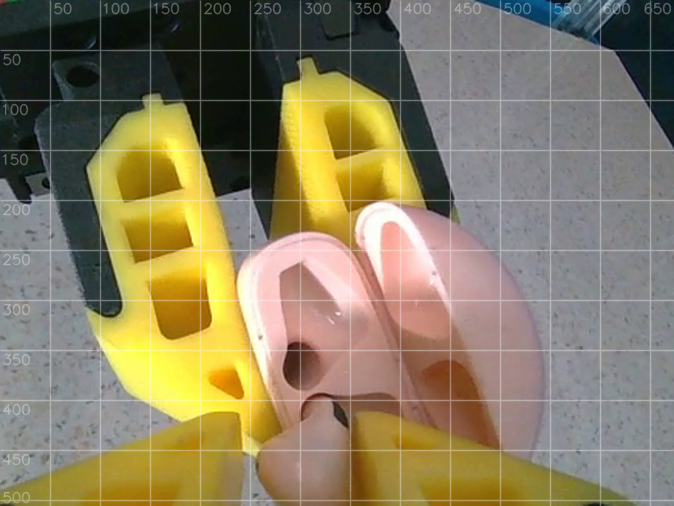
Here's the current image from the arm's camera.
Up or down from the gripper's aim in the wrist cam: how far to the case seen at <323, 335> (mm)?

up 11 millimeters

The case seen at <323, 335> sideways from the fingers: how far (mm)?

right 5 millimeters

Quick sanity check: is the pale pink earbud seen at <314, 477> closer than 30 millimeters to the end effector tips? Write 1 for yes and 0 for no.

1

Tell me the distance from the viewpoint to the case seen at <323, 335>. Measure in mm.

approx. 99 millimeters

